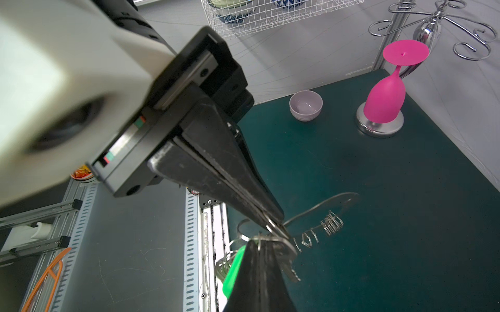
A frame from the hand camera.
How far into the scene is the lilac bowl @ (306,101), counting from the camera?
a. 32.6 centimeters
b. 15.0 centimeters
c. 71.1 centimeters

c. 71.1 centimeters

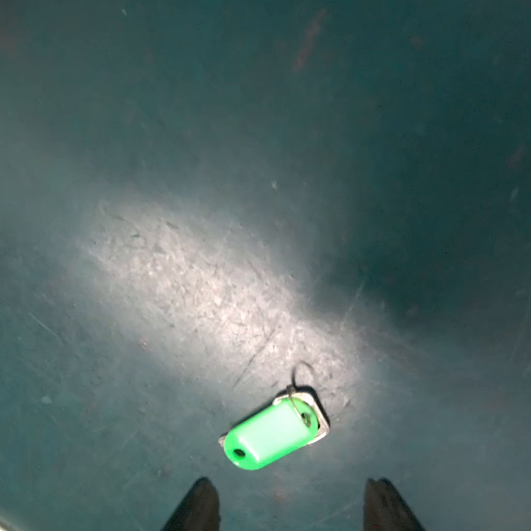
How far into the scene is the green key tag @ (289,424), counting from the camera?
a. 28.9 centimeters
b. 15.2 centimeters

b. 15.2 centimeters

